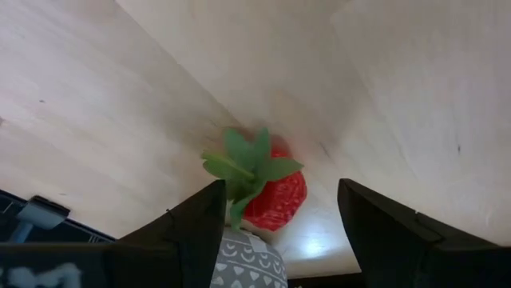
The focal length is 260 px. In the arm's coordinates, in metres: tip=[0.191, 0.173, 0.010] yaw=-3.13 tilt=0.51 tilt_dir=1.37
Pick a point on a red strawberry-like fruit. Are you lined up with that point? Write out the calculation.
Red strawberry-like fruit: at (270, 210)
Going straight down, the gripper lands at: (281, 186)
Gap right in the image ≈ -0.004 m
Gap up in the image ≈ -0.010 m
Image right, in the arm's axes = (cos(yaw), sin(yaw)) = (cos(-3.13), sin(-3.13)) = (-1.000, -0.012)
Image up, in the arm's axes = (-sin(yaw), cos(yaw)) = (0.012, -1.000)
Move = gap right × image right + gap up × image up = -0.004 × (-1.000, -0.012) + (-0.010) × (0.012, -1.000) = (0.004, 0.010) m
Goal = tip + move = (0.191, 0.173) + (0.004, 0.010) = (0.195, 0.183) m
Length of the move = √(0.004² + 0.010²) = 0.011 m
Lined up (within 0.02 m)? 0.011 < 0.02, so yes
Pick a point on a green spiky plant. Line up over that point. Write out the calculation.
Green spiky plant: at (247, 167)
Going straight down, the gripper lands at: (281, 186)
Gap right in the image ≈ -0.015 m
Gap up in the image ≈ 0.001 m
Image right, in the arm's axes = (cos(yaw), sin(yaw)) = (cos(-3.13), sin(-3.13)) = (-1.000, -0.012)
Image up, in the arm's axes = (-sin(yaw), cos(yaw)) = (0.012, -1.000)
Move = gap right × image right + gap up × image up = -0.015 × (-1.000, -0.012) + 0.001 × (0.012, -1.000) = (0.015, -0.001) m
Goal = tip + move = (0.191, 0.173) + (0.015, -0.001) = (0.206, 0.172) m
Length of the move = √(0.015² + (-0.001)²) = 0.015 m
Lined up already (within 0.02 m)? 0.015 < 0.02, so yes
